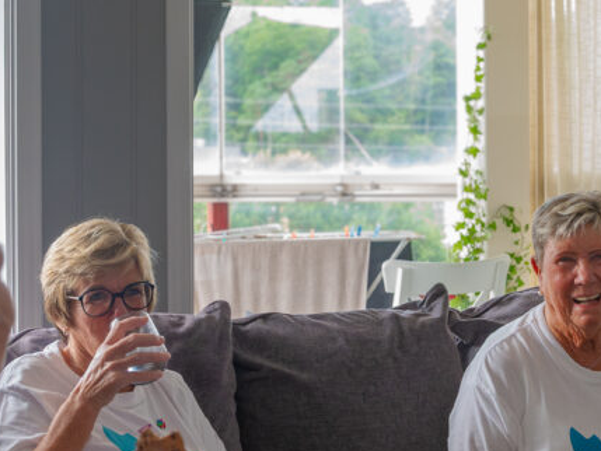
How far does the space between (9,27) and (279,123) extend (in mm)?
897

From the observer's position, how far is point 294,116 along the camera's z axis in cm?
388

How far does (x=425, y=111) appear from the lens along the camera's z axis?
166 inches

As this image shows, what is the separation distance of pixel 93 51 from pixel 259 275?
0.75 metres

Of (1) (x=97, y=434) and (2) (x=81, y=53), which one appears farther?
(2) (x=81, y=53)

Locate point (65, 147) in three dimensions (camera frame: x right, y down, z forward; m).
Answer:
(-0.52, -0.17, 3.15)

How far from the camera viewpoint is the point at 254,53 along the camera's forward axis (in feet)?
11.8

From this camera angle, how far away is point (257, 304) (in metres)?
3.57

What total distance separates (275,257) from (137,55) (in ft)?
2.28

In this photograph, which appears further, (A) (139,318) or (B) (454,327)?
(B) (454,327)

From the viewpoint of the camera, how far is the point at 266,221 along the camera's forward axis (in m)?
3.70

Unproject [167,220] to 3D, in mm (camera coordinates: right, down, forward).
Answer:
(-306, -10, 3249)

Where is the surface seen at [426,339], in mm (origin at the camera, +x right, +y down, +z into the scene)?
(270, 244, 2974)

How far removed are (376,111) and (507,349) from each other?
155 cm

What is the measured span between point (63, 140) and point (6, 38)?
0.25 m

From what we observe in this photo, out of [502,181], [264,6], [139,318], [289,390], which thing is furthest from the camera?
[502,181]

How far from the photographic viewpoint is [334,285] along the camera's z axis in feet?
12.3

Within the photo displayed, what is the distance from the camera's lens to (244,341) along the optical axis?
284cm

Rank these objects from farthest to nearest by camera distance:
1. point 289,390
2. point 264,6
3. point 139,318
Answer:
point 264,6 > point 289,390 > point 139,318

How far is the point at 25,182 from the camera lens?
3.09 metres

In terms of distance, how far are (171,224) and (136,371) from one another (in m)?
1.08

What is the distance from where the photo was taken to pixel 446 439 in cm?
289

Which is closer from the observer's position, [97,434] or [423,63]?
[97,434]
